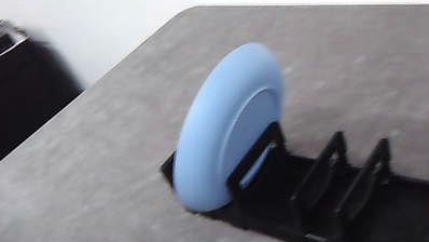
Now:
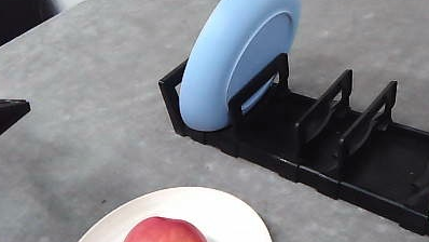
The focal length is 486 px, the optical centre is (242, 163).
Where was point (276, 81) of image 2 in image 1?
[274, 146]
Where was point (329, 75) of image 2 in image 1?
[327, 128]
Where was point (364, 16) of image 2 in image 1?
[357, 60]
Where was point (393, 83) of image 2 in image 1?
[384, 141]
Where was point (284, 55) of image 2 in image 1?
[274, 124]
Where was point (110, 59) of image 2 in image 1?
[121, 142]
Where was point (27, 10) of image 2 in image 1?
[51, 90]
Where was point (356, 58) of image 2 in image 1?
[352, 107]
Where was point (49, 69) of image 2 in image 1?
[66, 161]
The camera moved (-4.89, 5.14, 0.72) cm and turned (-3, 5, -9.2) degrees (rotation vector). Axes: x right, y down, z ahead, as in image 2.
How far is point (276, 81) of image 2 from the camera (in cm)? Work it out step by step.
In image 1: (274, 146)
Lens distortion: small
With the camera's turn undone = (274, 146) rotated by (3, -5, 9.2) degrees = (236, 123)
Disparity in y = 123 − 81 = 42 px
Pixels from centre = 123 − 163 = -40 px
Depth = (focal length × move down − pixels from centre × move ahead) ÷ disparity = (486 × 5.14 − (-40) × 0.72) ÷ 42 = (2498.04 − (-28.8)) ÷ 42 = 2526.84 ÷ 42 = 60.2 cm
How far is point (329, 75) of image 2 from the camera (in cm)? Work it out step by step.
In image 1: (327, 128)
Lens distortion: small
With the camera's turn undone = (327, 128) rotated by (3, -5, 9.2) degrees = (291, 114)
Disparity in y = 114 − 75 = 39 px
Pixels from centre = 114 − 163 = -49 px
Depth = (focal length × move down − pixels from centre × move ahead) ÷ disparity = (486 × 5.14 − (-49) × 0.72) ÷ 39 = (2498.04 − (-35.28)) ÷ 39 = 2533.32 ÷ 39 = 65.0 cm
